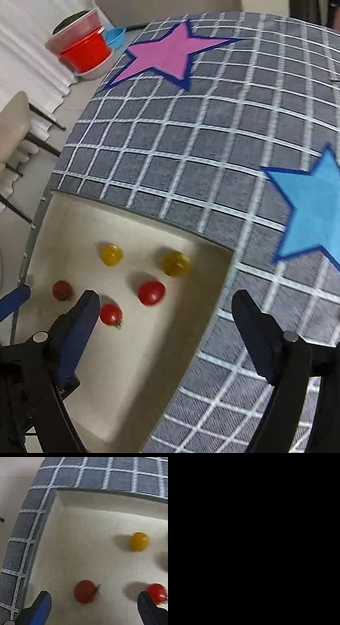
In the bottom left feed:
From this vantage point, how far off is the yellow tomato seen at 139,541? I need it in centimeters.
15.0
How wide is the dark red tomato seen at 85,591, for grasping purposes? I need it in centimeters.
2.1
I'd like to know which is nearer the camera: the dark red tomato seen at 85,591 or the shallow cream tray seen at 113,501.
dark red tomato
